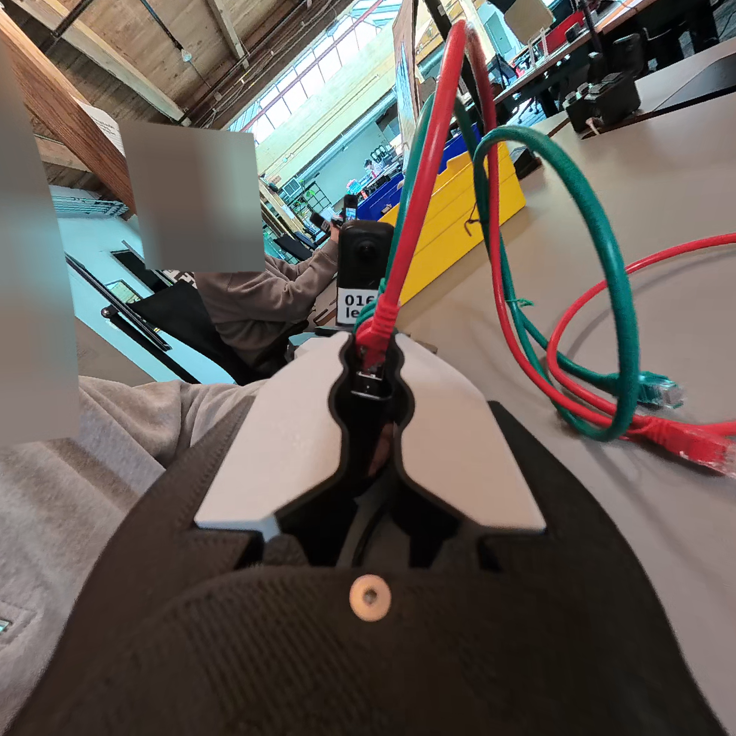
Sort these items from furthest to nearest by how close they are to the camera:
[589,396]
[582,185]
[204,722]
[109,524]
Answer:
[109,524] > [589,396] > [582,185] > [204,722]

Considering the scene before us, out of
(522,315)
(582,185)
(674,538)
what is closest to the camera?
(582,185)

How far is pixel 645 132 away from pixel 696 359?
42.3cm

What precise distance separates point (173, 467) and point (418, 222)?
92 millimetres

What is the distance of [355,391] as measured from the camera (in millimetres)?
129

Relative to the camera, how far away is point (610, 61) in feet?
1.695

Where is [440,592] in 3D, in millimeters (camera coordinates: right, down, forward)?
(11, 33, 52)

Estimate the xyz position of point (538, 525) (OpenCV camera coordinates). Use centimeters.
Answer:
(3.2, 3.0, 6.5)

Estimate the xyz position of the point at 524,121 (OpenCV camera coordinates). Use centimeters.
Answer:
(184.1, -291.0, 397.7)

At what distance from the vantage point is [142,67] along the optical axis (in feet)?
13.219

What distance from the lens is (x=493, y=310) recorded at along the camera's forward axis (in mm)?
355

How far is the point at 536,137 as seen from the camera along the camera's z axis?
97 mm

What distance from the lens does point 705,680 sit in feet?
0.360

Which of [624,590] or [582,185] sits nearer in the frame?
[624,590]

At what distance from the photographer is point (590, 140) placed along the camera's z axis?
534mm

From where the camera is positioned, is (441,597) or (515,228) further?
(515,228)

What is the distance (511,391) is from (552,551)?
207mm

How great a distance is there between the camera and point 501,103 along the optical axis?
2.678 meters

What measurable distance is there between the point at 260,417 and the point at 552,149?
105 mm

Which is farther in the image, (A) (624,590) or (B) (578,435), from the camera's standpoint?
(B) (578,435)

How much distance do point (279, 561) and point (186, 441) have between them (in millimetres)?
407

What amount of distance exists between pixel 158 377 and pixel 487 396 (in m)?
4.281

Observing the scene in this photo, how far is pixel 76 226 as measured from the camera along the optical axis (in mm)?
4346
